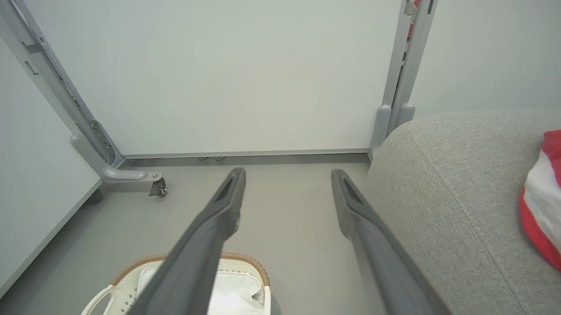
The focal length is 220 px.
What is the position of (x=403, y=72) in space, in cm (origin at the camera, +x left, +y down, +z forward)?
(-33.4, -22.8, 57.5)

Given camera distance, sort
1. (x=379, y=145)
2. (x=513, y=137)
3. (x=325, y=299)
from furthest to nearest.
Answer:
(x=379, y=145), (x=325, y=299), (x=513, y=137)

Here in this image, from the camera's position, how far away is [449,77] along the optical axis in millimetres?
570

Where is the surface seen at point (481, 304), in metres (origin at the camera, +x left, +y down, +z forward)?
(-0.181, 0.133, 0.183)

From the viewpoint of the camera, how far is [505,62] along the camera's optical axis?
529mm

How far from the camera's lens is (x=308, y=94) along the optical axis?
0.628m

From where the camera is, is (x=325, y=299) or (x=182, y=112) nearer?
(x=325, y=299)

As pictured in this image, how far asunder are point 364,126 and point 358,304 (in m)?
0.481

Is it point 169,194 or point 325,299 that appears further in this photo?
point 169,194

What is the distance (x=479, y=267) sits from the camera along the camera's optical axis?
0.645 ft

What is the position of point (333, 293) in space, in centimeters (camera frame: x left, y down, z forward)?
(-11.7, 30.0, 46.7)

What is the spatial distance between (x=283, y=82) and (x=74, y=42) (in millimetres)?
593

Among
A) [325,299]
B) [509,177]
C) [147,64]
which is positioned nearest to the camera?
[509,177]

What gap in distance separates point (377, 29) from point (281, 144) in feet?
1.380

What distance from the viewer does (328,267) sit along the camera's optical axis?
0.509 meters

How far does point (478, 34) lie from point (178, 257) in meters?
0.750

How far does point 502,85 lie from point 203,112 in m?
0.868

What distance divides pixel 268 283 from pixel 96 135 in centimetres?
79.6

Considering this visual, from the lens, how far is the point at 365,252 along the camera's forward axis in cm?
6.9

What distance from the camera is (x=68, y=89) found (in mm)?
645

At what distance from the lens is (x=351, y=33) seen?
1.723 ft

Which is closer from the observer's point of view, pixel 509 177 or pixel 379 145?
pixel 509 177

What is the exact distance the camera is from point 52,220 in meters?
0.561
